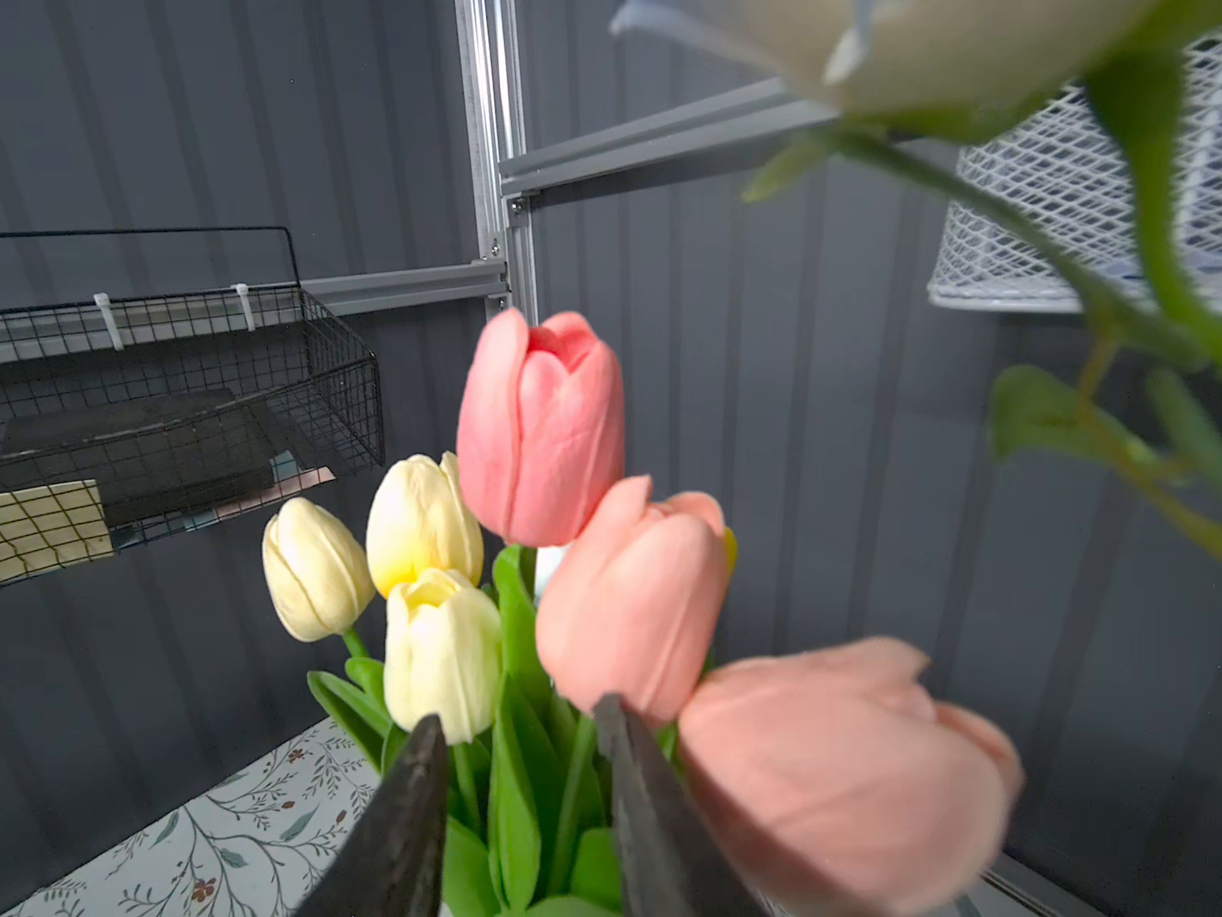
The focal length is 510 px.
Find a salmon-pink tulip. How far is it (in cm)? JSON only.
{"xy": [539, 437], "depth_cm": 8.5}
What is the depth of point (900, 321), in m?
0.322
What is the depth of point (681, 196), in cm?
41.4
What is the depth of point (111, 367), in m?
0.381
